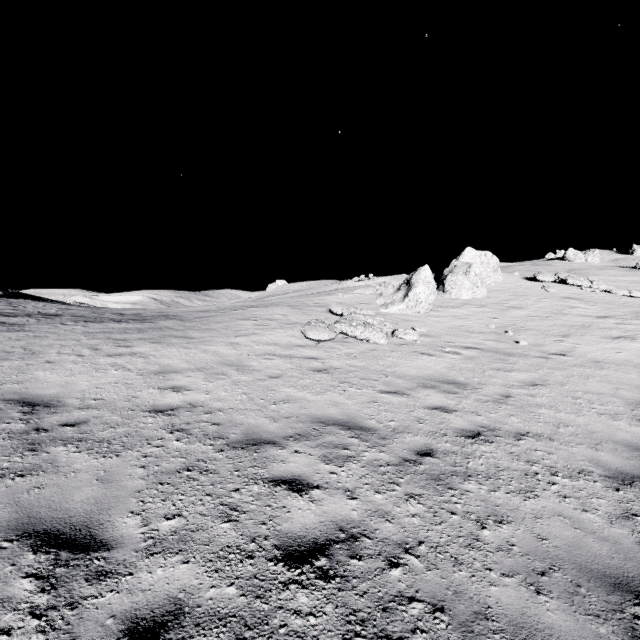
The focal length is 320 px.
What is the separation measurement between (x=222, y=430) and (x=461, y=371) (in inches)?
284

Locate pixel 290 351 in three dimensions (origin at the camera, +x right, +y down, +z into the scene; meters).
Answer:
(-0.96, 1.03, 10.46)

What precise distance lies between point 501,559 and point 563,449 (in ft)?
11.3

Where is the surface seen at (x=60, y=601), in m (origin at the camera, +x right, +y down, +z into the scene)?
(-2.06, 2.23, 2.54)

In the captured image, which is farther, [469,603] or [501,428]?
[501,428]

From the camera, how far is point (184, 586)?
275cm

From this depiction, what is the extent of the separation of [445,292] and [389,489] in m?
17.1

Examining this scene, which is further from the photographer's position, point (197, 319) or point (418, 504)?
point (197, 319)

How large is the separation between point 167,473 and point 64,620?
5.92 feet

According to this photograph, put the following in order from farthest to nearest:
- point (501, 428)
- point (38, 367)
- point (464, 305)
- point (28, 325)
point (464, 305) → point (28, 325) → point (38, 367) → point (501, 428)

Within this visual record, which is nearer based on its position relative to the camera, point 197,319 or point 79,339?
point 79,339

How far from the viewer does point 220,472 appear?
4289mm

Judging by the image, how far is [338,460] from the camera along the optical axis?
15.8ft

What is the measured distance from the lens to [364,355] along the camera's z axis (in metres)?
10.4

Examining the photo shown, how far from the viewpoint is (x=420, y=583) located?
2.96 metres

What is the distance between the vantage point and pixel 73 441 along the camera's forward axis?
482 cm

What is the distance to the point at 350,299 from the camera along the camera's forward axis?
19.3 m

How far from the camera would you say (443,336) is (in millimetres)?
13219

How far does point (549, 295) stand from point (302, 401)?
1821 centimetres

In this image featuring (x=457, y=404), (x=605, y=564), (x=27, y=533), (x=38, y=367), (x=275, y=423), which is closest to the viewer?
(x=27, y=533)

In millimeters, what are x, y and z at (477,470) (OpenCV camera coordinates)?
(2409, 2302, 4895)

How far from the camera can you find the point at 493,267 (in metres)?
21.1

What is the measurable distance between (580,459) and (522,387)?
11.0ft
